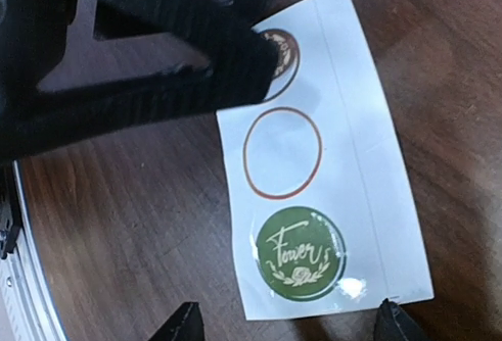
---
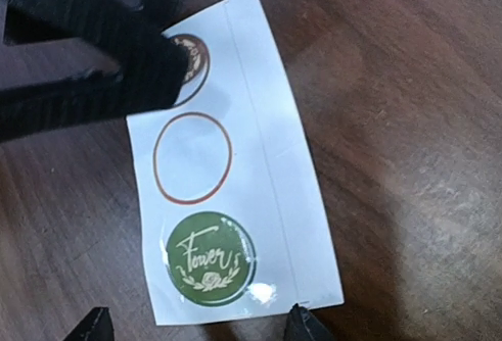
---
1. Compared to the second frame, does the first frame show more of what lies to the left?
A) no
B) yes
B) yes
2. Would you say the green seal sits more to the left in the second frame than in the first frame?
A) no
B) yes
B) yes
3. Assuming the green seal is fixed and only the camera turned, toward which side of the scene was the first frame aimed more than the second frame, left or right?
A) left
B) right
A) left
